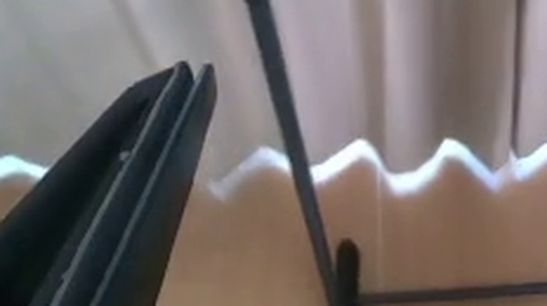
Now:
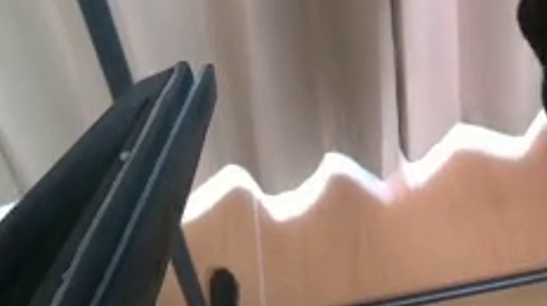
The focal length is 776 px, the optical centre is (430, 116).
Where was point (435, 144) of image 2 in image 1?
[543, 143]
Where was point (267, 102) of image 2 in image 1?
[398, 102]
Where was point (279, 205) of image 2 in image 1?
[399, 184]
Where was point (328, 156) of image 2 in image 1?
[446, 142]
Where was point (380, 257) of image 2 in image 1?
[484, 245]
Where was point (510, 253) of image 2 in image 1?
out of view
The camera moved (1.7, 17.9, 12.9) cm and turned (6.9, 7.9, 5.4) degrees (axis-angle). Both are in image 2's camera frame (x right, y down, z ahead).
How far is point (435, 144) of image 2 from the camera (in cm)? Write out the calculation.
Match in image 1: (543, 143)
Lens distortion: small
Without the rotation = (543, 143) rotated by (-6.9, -7.9, -5.4) degrees = (442, 231)
Shift in y = 231 − 144 = 87 px
Pixels from centre = 231 − 116 = 115 px
Depth = (focal length × move down − pixels from centre × move ahead) ÷ shift = (776 × 17.9 − 115 × 12.9) ÷ 87 = (13890.4 − 1483.5) ÷ 87 = 12406.9 ÷ 87 = 142.6 cm
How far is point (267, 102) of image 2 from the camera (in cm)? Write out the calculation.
Match in image 1: (398, 102)
Lens distortion: small
Without the rotation = (398, 102) rotated by (-6.9, -7.9, -5.4) degrees = (292, 205)
Shift in y = 205 − 102 = 103 px
Pixels from centre = 205 − 116 = 89 px
Depth = (focal length × move down − pixels from centre × move ahead) ÷ shift = (776 × 17.9 − 89 × 12.9) ÷ 103 = (13890.4 − 1148.1) ÷ 103 = 12742.3 ÷ 103 = 123.7 cm
